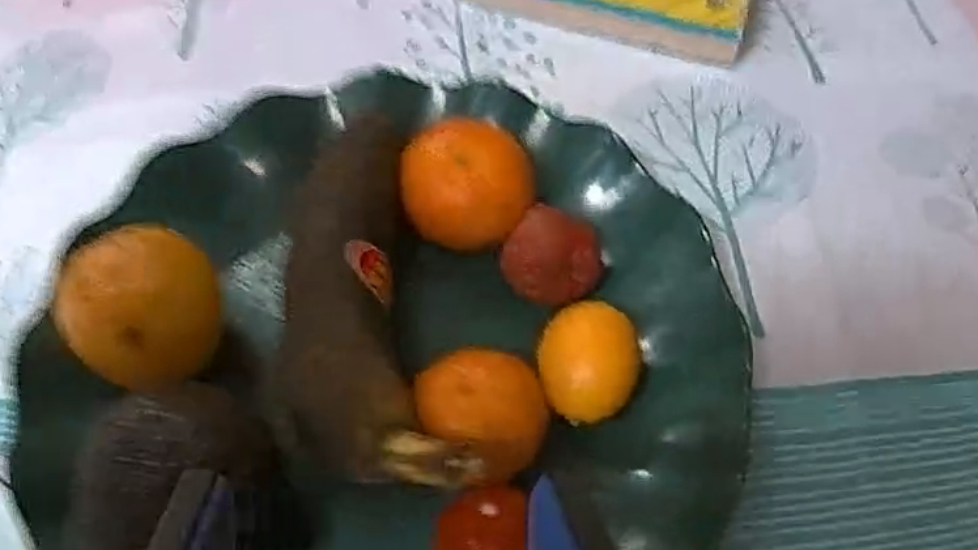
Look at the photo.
If the avocado at pixel (x=149, y=448) were slid straight up to the top edge of the photo, would it still be in the right half? no
Which direction, left or right in the image, do you nudge the avocado at pixel (x=149, y=448) to move it nearer the lychee at pixel (x=551, y=255)? right
Would shoving the blackened banana at pixel (x=339, y=337) rightward bring it closer to the middle of the picture? yes
With the gripper at the image centre, which of its sides is more likely to bump the dark green wavy plate at pixel (x=692, y=298), left or right? right
To make the centring error on the blackened banana at pixel (x=339, y=337) worse, should the camera be rotated right or left? right
With pixel rows counted downward from the top edge, which has the smaller row number, the lychee at pixel (x=551, y=255) or the cherry tomato at pixel (x=483, y=546)? the lychee
